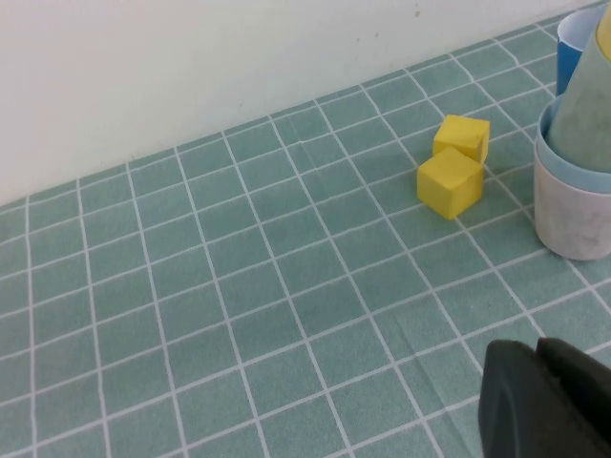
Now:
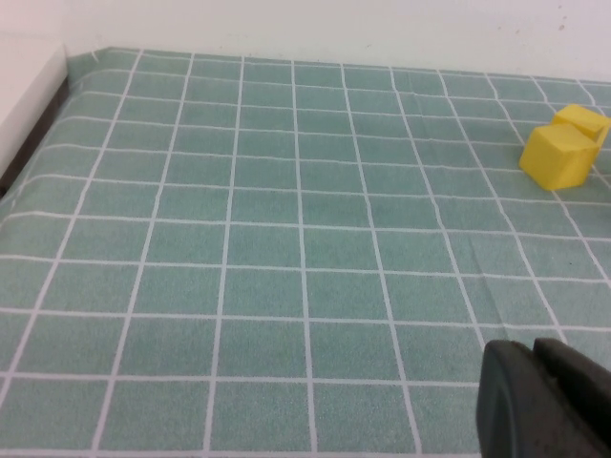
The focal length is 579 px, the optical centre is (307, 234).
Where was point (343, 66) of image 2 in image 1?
[225, 134]
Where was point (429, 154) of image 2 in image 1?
[333, 218]
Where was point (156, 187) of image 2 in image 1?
[95, 376]
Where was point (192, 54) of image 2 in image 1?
[77, 182]
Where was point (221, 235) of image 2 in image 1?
[171, 410]
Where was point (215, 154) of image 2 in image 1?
[137, 307]
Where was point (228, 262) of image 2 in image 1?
[187, 442]
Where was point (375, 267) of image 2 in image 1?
[320, 387]
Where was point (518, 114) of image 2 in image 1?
[404, 126]
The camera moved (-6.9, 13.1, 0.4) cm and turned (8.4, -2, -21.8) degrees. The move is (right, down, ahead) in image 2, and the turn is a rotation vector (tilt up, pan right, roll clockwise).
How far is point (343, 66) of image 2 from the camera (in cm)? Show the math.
In image 1: (225, 134)
Lens distortion: small
Corrected for the turn = (225, 134) rotated by (-8.4, 2, 21.8) degrees = (273, 199)
Parallax in y = 199 - 66 = 133 px
Pixels from centre = 199 - 234 = -35 px
Depth = (focal length * move down - pixels from centre * move ahead) / parallax = (579 * 13.1 - (-35) * 0.4) / 133 = (7584.9 - (-14)) / 133 = 7598.9 / 133 = 57.1 cm
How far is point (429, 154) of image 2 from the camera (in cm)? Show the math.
In image 1: (333, 218)
Lens distortion: small
Corrected for the turn = (333, 218) rotated by (-8.4, 2, 21.8) degrees = (341, 316)
Parallax in y = 316 - 154 = 162 px
Pixels from centre = 316 - 234 = 82 px
Depth = (focal length * move down - pixels from centre * move ahead) / parallax = (579 * 13.1 - 82 * 0.4) / 162 = (7584.9 - 32.8) / 162 = 7552.1 / 162 = 46.6 cm
